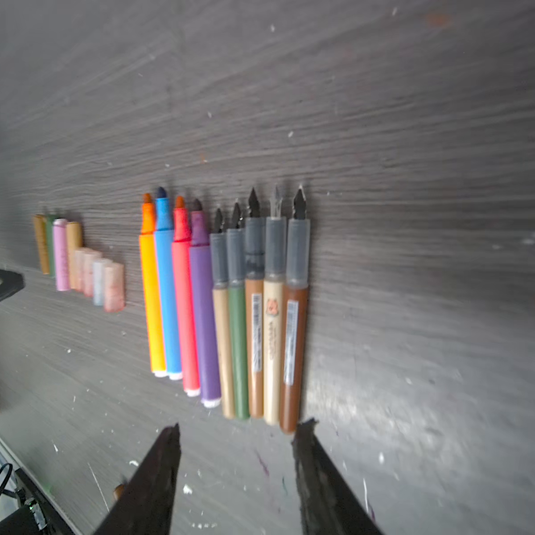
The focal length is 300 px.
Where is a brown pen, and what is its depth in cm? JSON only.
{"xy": [299, 224], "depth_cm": 14.2}
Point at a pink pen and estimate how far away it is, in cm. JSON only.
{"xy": [59, 227], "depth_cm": 27.0}
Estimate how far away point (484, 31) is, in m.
0.101
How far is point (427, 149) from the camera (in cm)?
11.5
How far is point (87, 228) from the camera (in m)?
0.270
